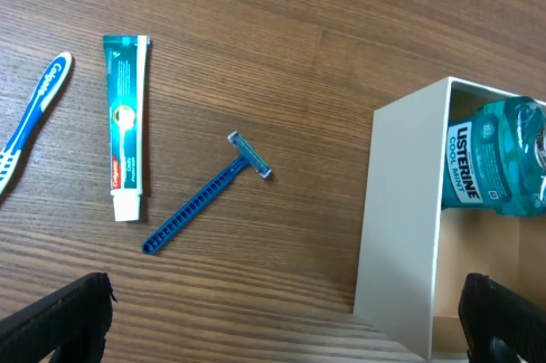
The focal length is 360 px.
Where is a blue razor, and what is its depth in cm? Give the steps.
Position in the image: (248, 160)
Edge pixels: (143, 249), (254, 150)
Apparent span = √((254 − 143)² + (249 − 150)²) = 149 px
True span ≈ 11.1 cm
Distance = focal length × true span / apparent span = 360 × 11.1 / 149 = 26.8 cm
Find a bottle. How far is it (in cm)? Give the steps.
Position in the image: (515, 152)
Edge pixels: (536, 215), (544, 111)
Apparent span = √((544 − 536)² + (215 − 111)²) = 104 px
True span ≈ 6.4 cm
Distance = focal length × true span / apparent span = 360 × 6.4 / 104 = 22.2 cm
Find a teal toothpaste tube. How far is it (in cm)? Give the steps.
Position in the image: (124, 46)
Edge pixels: (126, 35), (126, 220)
Apparent span = 220 − 35 = 185 px
True span ≈ 14.2 cm
Distance = focal length × true span / apparent span = 360 × 14.2 / 185 = 27.6 cm
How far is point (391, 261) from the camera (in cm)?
26.8
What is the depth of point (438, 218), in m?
0.228
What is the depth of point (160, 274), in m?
0.274
